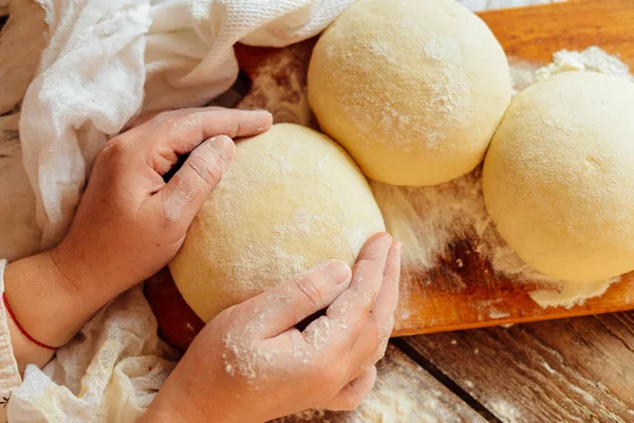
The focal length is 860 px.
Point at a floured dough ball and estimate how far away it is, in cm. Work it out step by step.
Location: (275, 219)
Edge pixels: (180, 291), (351, 160)
Apparent size = √((351 − 180)² + (291 − 160)²) = 215 px
Actual size ≈ 12.5 cm
Depth = focal length × actual size ÷ apparent size = 860 × 12.5 ÷ 215 = 50.0 cm
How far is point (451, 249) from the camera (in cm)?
55.2
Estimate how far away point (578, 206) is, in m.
0.492
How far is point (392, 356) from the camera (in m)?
0.575
